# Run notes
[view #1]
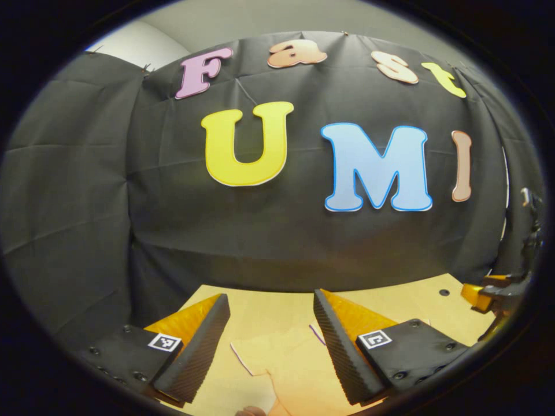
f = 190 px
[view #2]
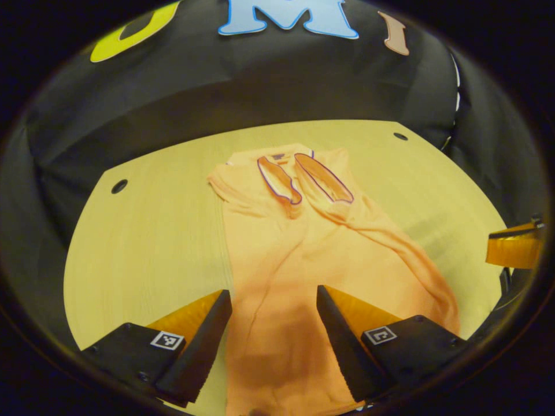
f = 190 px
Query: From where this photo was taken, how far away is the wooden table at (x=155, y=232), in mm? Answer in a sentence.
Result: The distance from the camera to the wooden table at (x=155, y=232) comes out to 218 mm.
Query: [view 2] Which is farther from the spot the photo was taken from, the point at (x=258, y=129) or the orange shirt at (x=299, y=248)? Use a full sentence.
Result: In terms of distance to the camera, between the point at (x=258, y=129) and the orange shirt at (x=299, y=248) the larger belongs to the point at (x=258, y=129).
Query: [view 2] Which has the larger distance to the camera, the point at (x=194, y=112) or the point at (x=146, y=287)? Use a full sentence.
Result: Checking the point at (x=194, y=112) against the point at (x=146, y=287), the farther from the camera turns out to be the point at (x=194, y=112).
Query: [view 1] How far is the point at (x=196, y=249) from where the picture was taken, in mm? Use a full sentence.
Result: The camera sees the point at (x=196, y=249) at a depth of 629 mm.
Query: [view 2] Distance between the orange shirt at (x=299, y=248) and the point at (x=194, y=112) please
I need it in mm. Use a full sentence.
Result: The orange shirt at (x=299, y=248) and the point at (x=194, y=112) are 442 mm apart.
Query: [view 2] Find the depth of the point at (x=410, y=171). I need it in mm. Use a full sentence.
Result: In camera coordinates, the point at (x=410, y=171) has a depth of 322 mm.
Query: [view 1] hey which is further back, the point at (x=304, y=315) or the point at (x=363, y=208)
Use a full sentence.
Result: Given the point at (x=304, y=315) and the point at (x=363, y=208), the farther one from the lens is the point at (x=363, y=208).
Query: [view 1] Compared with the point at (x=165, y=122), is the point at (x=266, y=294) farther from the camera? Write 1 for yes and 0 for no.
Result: 0
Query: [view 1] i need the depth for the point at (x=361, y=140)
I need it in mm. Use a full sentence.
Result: Seen from the camera, the point at (x=361, y=140) lies at a depth of 543 mm.
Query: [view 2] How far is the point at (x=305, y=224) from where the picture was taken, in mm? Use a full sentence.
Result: From the lens, the point at (x=305, y=224) is about 214 mm away.
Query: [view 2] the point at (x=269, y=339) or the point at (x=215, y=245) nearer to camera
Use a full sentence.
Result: Of the point at (x=269, y=339) and the point at (x=215, y=245), the camera is closer to the point at (x=269, y=339).
